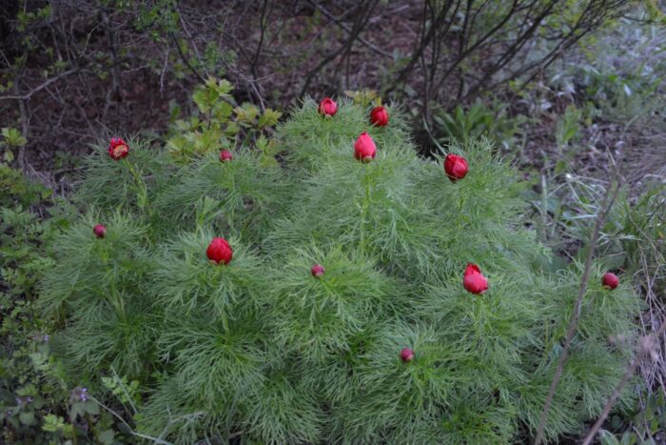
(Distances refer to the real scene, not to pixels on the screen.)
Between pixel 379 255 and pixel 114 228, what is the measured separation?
77 centimetres

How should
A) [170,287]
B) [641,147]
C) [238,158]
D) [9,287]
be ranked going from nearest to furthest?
[170,287]
[238,158]
[9,287]
[641,147]

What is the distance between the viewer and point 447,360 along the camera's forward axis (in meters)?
1.77

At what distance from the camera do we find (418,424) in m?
1.71

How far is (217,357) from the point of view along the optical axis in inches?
69.2

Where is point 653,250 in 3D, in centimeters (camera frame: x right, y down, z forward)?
(129, 11, 262)

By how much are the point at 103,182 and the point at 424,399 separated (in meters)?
1.26

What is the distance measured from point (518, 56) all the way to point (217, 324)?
3406 mm

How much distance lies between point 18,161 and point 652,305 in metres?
3.06

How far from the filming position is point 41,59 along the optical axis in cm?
406

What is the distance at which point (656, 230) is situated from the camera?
2688 millimetres

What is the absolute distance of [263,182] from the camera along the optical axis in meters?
2.13

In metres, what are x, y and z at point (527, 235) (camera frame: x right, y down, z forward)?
(0.63, 0.04, 2.10)

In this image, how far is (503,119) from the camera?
3.80m

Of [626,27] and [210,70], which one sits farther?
[626,27]

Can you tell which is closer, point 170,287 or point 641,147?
point 170,287

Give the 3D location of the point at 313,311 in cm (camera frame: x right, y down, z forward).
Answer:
(-5, 22, 165)

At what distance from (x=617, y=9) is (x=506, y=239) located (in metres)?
2.39

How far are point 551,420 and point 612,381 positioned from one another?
0.23m

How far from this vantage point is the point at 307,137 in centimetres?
228

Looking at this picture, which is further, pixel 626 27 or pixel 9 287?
pixel 626 27

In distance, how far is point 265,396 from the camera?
182cm

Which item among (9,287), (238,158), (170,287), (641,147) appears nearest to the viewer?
(170,287)
